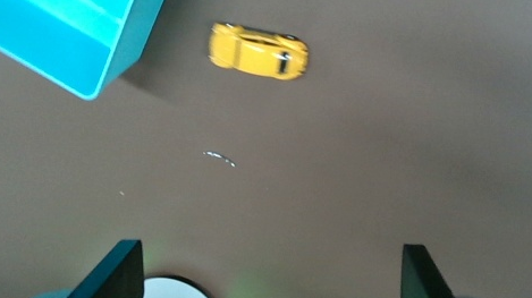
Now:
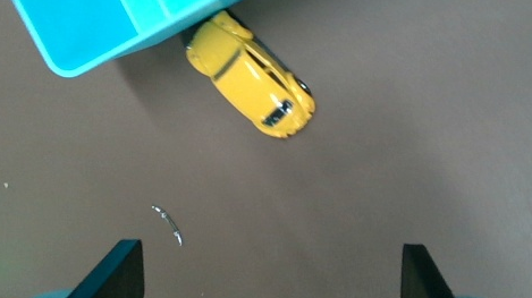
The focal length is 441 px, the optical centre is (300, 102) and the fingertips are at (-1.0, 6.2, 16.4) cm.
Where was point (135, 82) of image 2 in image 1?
[147, 87]
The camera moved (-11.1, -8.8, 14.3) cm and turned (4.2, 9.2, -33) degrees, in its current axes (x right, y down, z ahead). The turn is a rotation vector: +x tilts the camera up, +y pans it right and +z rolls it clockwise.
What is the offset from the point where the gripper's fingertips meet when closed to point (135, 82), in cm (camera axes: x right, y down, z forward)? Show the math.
Match in image 1: (147, 87)
Lens distortion: small
Corrected for the turn = (147, 87) rotated by (-4.2, -9.2, 33) degrees = (94, 11)
Disparity in y = 11 - 82 = -71 px
Pixels from centre = 11 - 102 = -91 px
Depth = (focal length * move down - pixels from centre * move ahead) / disparity = (441 * (-8.8) - (-91) * 14.3) / (-71) = (-3880.8 - (-1301.3)) / (-71) = -2579.5 / (-71) = 36.3 cm
Right of the camera = (x - centre x) * depth / focal length = (135 - 300) * 36.3 / 441 = -13.6 cm
Down from the camera = (y - centre y) * depth / focal length = (82 - 102) * 36.3 / 441 = -1.6 cm
Offset = (right, down, depth) - fingertips = (-13.6, -1.6, 36.3) - (-1.0, 6.2, 16.4) = (-12.6, -7.8, 19.9) cm
If I closed now, would that point be between the fingertips? no
